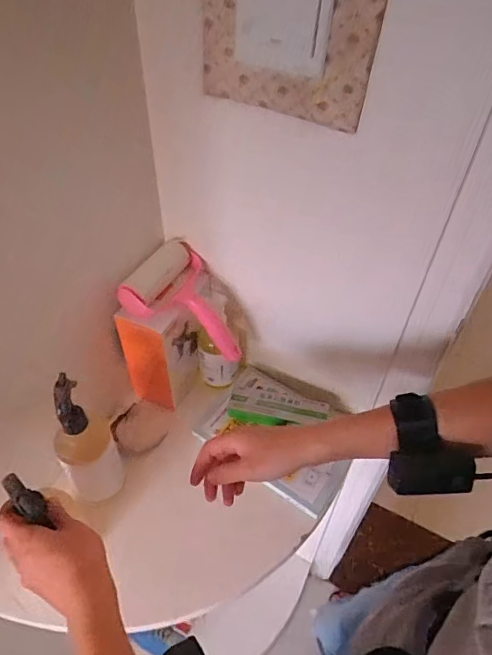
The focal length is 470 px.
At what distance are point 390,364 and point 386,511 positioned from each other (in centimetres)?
97.1

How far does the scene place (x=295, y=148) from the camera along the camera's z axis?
0.48 metres

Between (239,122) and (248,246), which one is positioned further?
(248,246)

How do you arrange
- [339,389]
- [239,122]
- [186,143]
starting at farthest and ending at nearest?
1. [339,389]
2. [186,143]
3. [239,122]

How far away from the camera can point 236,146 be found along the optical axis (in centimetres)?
51.9

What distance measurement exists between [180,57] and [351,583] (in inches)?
49.97

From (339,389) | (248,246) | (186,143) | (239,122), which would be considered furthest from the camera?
(339,389)

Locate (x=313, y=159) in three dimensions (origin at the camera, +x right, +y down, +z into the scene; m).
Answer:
(0.070, -0.175, 0.484)

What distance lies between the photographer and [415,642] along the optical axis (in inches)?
14.11

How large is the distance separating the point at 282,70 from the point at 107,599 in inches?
18.75

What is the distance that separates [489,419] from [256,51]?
38.4 centimetres

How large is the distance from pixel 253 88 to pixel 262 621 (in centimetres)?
117.8

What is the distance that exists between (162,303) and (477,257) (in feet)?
1.19

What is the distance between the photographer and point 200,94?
48.0 cm

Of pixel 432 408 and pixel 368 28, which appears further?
pixel 432 408

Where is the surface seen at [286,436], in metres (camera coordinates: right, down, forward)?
(0.039, 0.106, 0.453)

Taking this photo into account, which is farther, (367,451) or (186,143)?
(186,143)

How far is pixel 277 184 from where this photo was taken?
1.771 feet

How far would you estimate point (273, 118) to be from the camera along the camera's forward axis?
458 mm

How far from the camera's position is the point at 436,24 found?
0.27 metres

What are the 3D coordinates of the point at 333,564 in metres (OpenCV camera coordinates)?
(0.238, 0.641, 1.262)

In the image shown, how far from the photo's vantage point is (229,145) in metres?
0.52

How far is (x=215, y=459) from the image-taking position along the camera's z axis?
0.48 m
